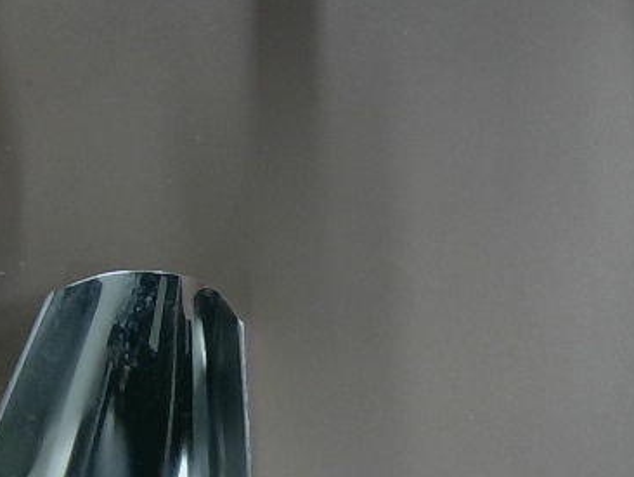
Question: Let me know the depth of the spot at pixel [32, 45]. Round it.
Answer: 12 inches

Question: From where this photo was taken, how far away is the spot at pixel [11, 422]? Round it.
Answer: 11 inches

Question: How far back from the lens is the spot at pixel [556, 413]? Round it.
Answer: 12 inches

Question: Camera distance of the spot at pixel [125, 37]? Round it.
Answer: 12 inches

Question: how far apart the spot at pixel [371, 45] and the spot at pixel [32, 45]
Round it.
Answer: 5 inches

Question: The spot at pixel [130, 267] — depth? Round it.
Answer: 12 inches

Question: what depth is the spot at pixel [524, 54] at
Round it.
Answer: 12 inches

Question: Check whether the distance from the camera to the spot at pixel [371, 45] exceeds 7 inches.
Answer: yes

